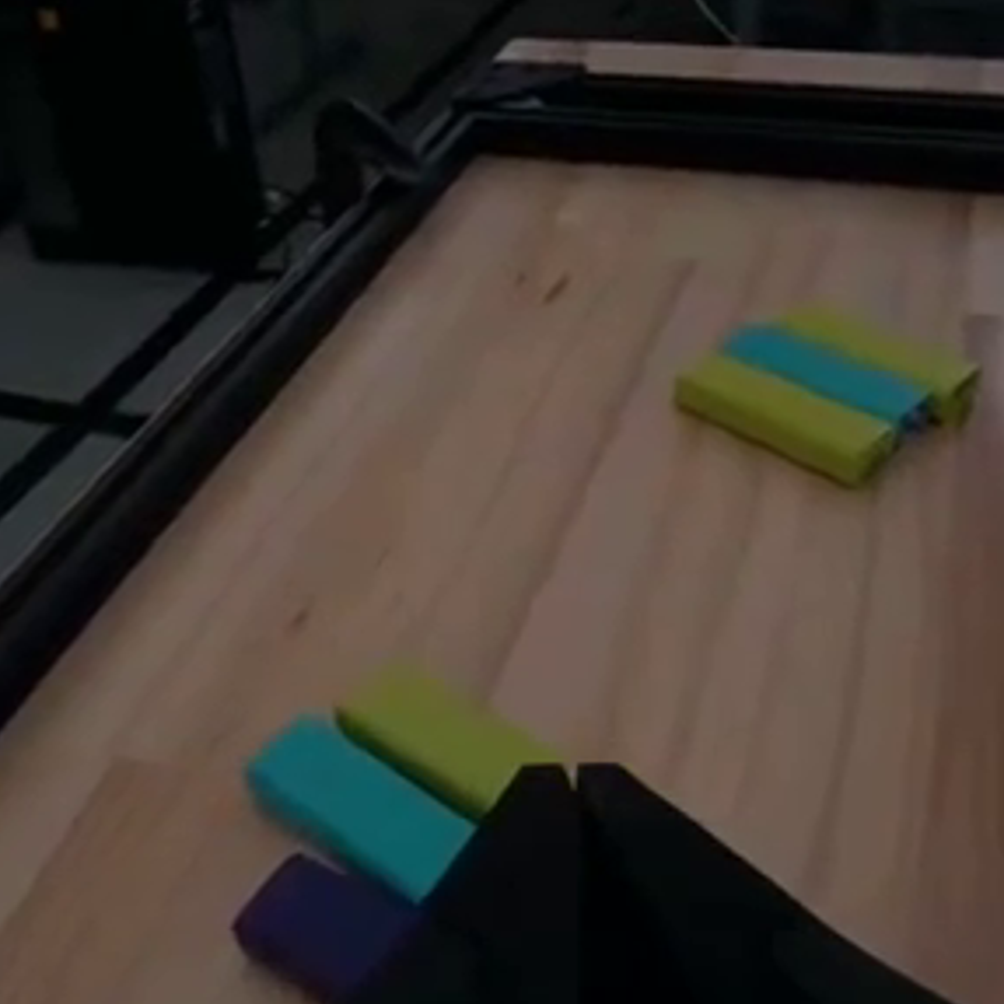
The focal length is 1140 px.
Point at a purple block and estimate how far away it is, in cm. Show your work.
Location: (320, 925)
Edge pixels: (281, 975), (358, 879)
Size in pixels = sqrt((358 - 281)^2 + (975 - 879)^2) = 123 px
Actual size: about 2.7 cm
Distance = focal length * actual size / size in pixels = 1140 * 2.7 / 123 = 25.0 cm
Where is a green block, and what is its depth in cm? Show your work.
Location: (432, 732)
Edge pixels: (418, 781), (470, 702)
Size in pixels = sqrt((470 - 418)^2 + (781 - 702)^2) = 95 px
Actual size: about 2.5 cm
Distance = focal length * actual size / size in pixels = 1140 * 2.5 / 95 = 30.0 cm
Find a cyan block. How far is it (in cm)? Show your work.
Location: (330, 788)
Edge pixels: (327, 847), (383, 767)
Size in pixels = sqrt((383 - 327)^2 + (847 - 767)^2) = 98 px
Actual size: about 2.4 cm
Distance = focal length * actual size / size in pixels = 1140 * 2.4 / 98 = 27.9 cm
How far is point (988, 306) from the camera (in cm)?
45.4
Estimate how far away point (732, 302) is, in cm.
46.8
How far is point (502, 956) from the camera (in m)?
0.07
